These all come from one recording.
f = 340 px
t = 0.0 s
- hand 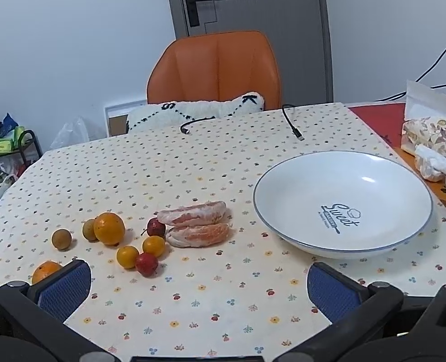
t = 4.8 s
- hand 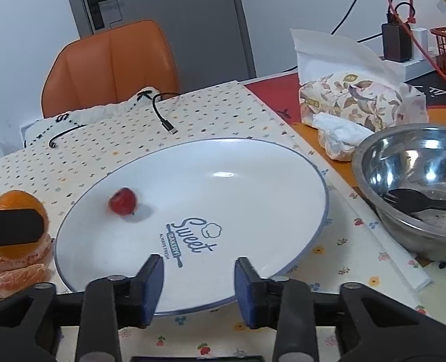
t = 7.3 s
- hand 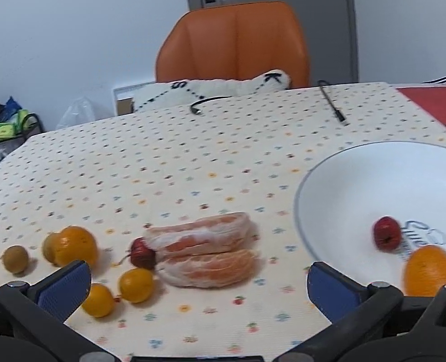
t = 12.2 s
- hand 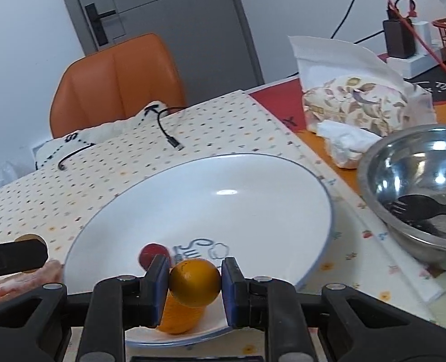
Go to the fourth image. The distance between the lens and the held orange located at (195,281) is 12 centimeters.
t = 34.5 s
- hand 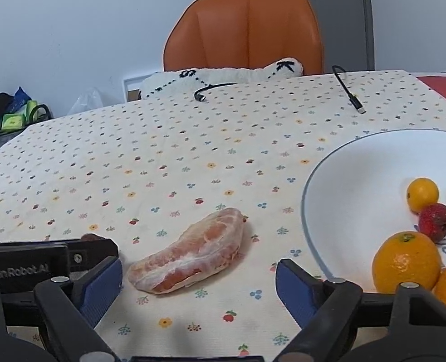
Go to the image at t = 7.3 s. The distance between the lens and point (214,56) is 100 centimeters.
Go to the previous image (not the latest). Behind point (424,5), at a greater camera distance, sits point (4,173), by 91 centimeters.
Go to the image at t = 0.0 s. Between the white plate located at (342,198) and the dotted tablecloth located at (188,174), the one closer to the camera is the white plate.
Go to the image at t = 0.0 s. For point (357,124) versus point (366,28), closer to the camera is point (357,124).
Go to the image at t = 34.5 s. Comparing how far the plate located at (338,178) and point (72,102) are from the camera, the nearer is the plate located at (338,178).
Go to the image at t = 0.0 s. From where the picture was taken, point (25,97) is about 181 centimeters away.
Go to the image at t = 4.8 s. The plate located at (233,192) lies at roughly 30 centimeters from the camera.
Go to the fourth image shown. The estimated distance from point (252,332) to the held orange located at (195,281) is 10 centimeters.
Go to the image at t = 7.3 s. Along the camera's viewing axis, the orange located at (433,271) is 17 centimeters out.
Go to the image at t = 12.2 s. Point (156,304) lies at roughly 9 centimeters from the camera.
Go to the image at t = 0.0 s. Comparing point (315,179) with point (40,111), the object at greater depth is point (40,111).
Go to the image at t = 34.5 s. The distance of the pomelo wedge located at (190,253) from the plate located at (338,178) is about 11 centimeters.
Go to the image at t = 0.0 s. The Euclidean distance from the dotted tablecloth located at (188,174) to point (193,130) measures 20 centimeters.
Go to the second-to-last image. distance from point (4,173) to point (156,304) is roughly 182 centimeters
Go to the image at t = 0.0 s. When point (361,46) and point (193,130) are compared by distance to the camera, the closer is point (193,130).
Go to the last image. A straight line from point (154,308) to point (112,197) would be 15 centimeters long.
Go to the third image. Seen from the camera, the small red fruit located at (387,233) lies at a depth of 22 centimeters.
